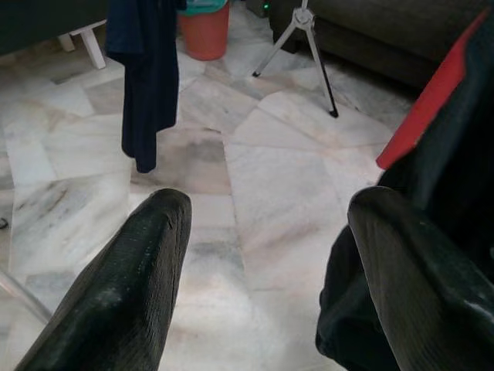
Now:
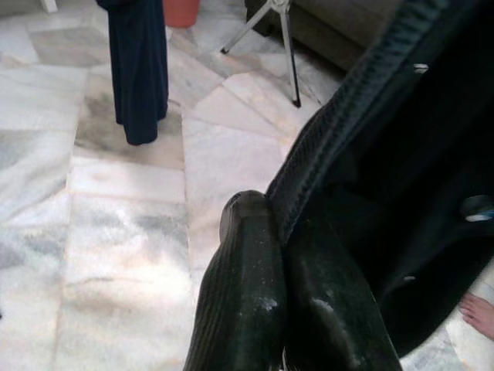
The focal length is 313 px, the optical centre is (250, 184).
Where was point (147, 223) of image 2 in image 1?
[203, 250]
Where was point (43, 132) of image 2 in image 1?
[103, 175]
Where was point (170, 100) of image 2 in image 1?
[210, 130]
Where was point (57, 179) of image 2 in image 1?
[119, 217]
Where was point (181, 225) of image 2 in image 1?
[235, 248]
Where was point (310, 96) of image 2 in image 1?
[347, 104]
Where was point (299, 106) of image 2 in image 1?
[336, 116]
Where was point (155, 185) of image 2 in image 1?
[206, 212]
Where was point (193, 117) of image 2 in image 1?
[234, 142]
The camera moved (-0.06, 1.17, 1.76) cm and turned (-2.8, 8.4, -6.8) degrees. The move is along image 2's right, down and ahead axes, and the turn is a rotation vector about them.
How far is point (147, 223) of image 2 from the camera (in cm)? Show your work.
In image 1: (203, 250)
Lens distortion: small
With the camera's turn undone = (203, 250) rotated by (2.8, -8.4, 6.8) degrees = (149, 227)
Disparity in y = 227 − 223 = 4 px, too small to triangulate
Estimated depth ≈ 79.3 cm
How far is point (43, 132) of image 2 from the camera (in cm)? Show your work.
In image 1: (103, 175)
Lens distortion: small
With the camera's turn undone = (103, 175) rotated by (2.8, -8.4, 6.8) degrees = (45, 136)
Disparity in y = 136 − 132 = 4 px, too small to triangulate
Estimated depth ≈ 88.0 cm
